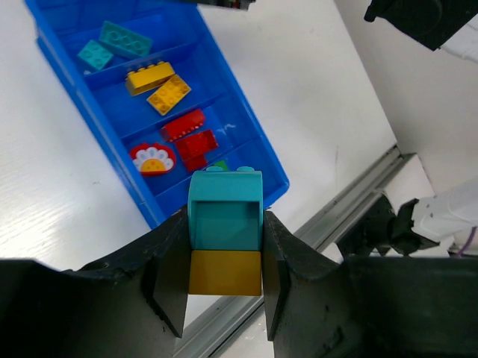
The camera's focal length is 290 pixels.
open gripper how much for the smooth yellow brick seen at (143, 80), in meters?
Roughly 0.030 m.
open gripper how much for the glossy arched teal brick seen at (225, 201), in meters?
Roughly 0.032 m.
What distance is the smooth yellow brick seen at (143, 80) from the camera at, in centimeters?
Roughly 40.0 cm.
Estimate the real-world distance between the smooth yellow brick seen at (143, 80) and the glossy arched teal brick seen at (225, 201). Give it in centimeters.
Roughly 33.4 cm.
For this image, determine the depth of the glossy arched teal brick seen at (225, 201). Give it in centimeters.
Roughly 12.8 cm.
